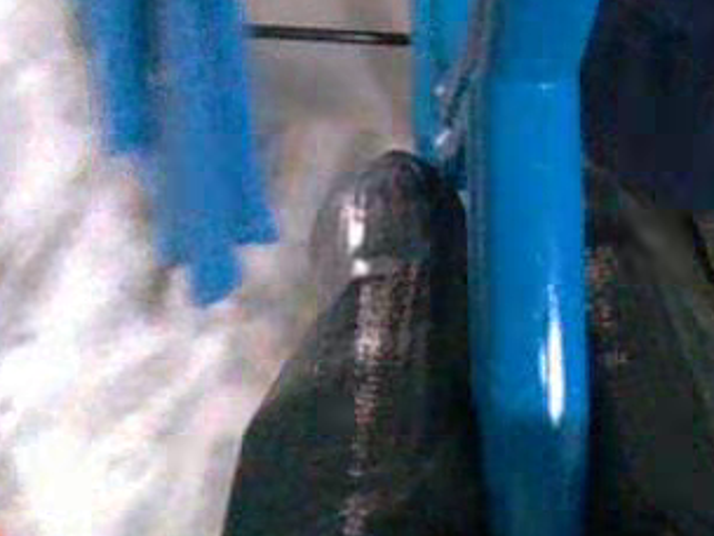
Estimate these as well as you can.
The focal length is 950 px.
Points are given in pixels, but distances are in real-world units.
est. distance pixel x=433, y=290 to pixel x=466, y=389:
0.3 in
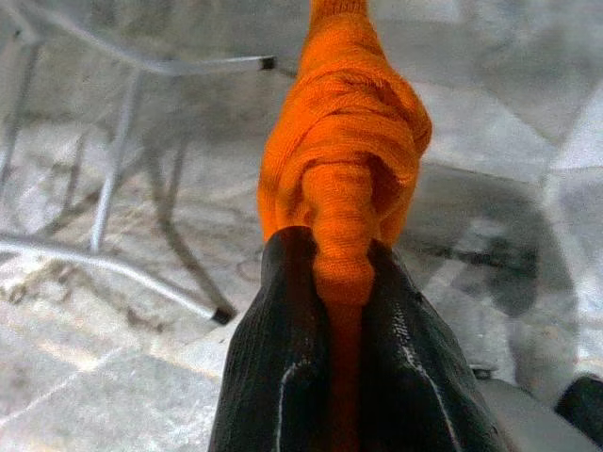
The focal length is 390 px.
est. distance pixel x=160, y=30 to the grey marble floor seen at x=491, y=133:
28.1 in
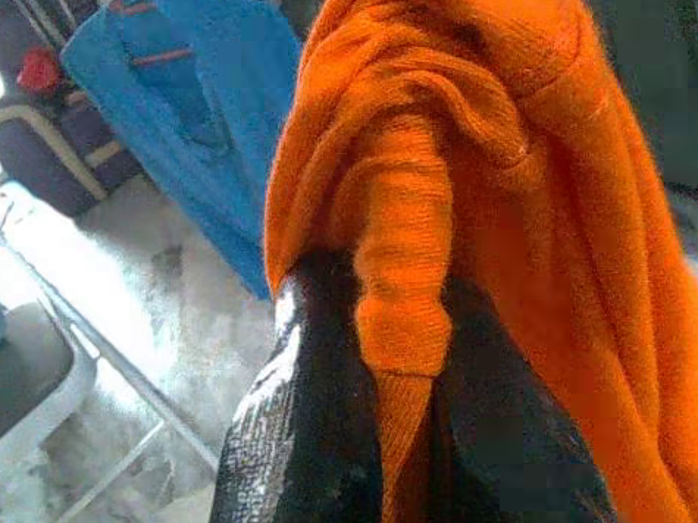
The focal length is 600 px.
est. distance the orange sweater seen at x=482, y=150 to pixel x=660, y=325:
1.8 in
